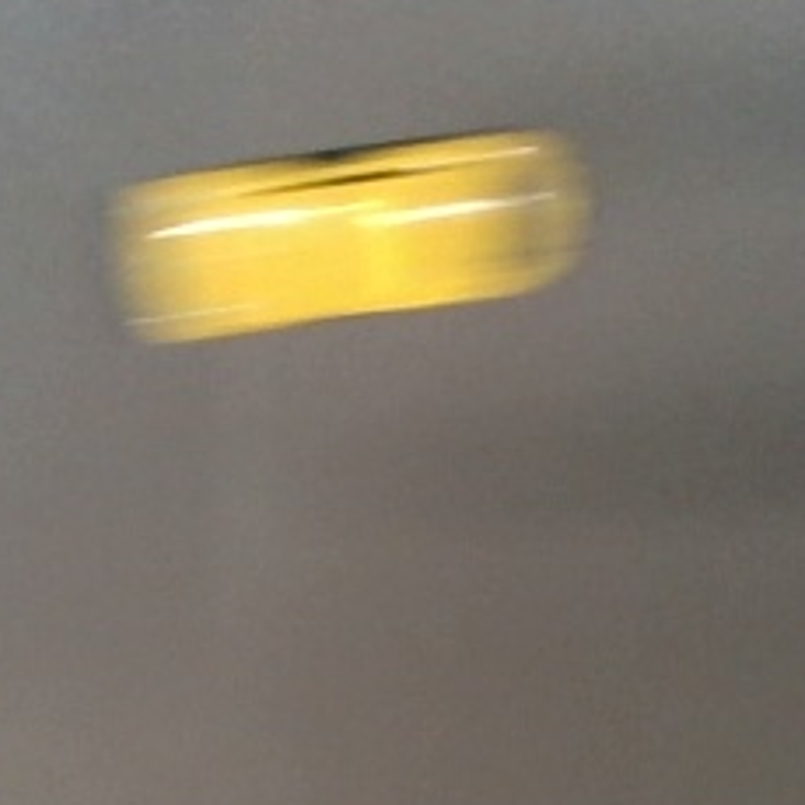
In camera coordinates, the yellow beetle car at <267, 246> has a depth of 402 mm.
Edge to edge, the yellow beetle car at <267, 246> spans 48 mm.
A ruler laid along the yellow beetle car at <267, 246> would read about 138 mm.
